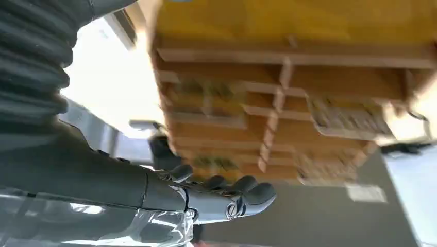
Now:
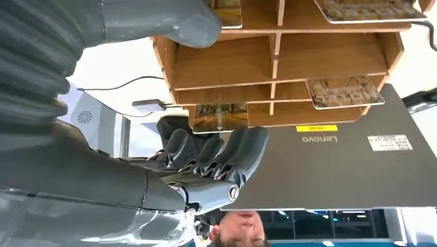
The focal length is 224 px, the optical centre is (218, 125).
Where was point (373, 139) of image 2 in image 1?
[352, 188]
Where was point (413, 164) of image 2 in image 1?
[385, 218]
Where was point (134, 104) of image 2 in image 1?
[131, 123]
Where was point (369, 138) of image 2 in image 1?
[349, 186]
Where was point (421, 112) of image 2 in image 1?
[399, 160]
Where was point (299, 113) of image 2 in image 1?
[286, 170]
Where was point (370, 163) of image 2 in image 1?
[347, 212]
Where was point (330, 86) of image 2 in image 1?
[315, 158]
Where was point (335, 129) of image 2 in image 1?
hidden
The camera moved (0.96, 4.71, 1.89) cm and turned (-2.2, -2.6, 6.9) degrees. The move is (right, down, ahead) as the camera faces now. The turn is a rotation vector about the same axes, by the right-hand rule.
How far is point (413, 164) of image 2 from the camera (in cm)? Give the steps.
In image 1: (385, 218)
Lens distortion: small
Corrected for the turn = (385, 218) rotated by (2.2, 2.6, -6.9) degrees = (409, 190)
Disparity in y = 190 − 164 = 26 px
Pixels from centre = 190 − 125 = 65 px
Depth = (focal length × move down − pixels from centre × move ahead) ÷ disparity = (224 × 4.71 − 65 × 1.89) ÷ 26 = (1055.04 − 122.85) ÷ 26 = 932.19 ÷ 26 = 35.9 cm
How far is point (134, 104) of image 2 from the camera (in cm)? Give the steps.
In image 1: (131, 123)
Lens distortion: small
Corrected for the turn = (131, 123) rotated by (2.2, 2.6, -6.9) degrees = (142, 124)
Disparity in y = 124 − 104 = 20 px
Pixels from centre = 124 − 125 = -1 px
Depth = (focal length × move down − pixels from centre × move ahead) ÷ disparity = (224 × 4.71 − (-1) × 1.89) ÷ 20 = (1055.04 − (-1.89)) ÷ 20 = 1056.93 ÷ 20 = 52.8 cm
